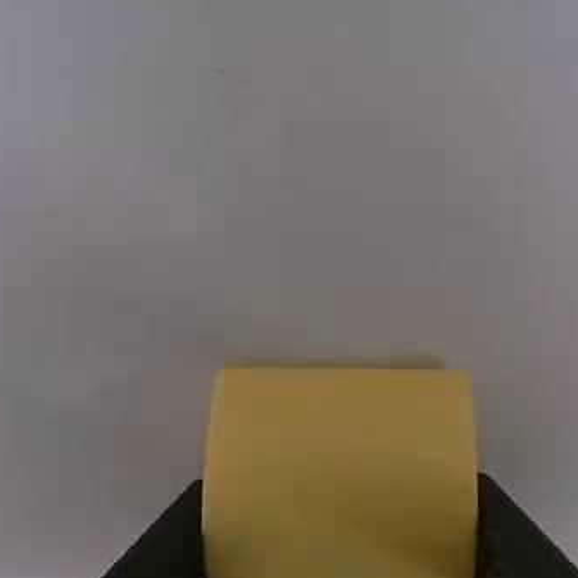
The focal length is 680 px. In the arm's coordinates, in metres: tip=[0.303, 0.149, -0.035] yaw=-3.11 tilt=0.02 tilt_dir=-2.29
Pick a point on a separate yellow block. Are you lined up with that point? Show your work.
Separate yellow block: at (339, 482)
Spot straight below the gripper: (341, 514)
Offset right in the picture ≈ -0.001 m
Offset up in the picture ≈ 0.014 m
Picture right, in the arm's axes = (cos(yaw), sin(yaw)) = (cos(-3.11), sin(-3.11)) = (-1.000, -0.032)
Picture up, in the arm's axes = (-sin(yaw), cos(yaw)) = (0.032, -1.000)
Move = offset right × picture right + offset up × picture up = -0.001 × (-1.000, -0.032) + 0.014 × (0.032, -1.000) = (0.001, -0.014) m
Goal = tip + move = (0.303, 0.149) + (0.001, -0.014) = (0.304, 0.135) m
Length of the move = √(0.001² + (-0.014)²) = 0.014 m
Lined up (within 0.02 m)? 0.014 < 0.02, so yes
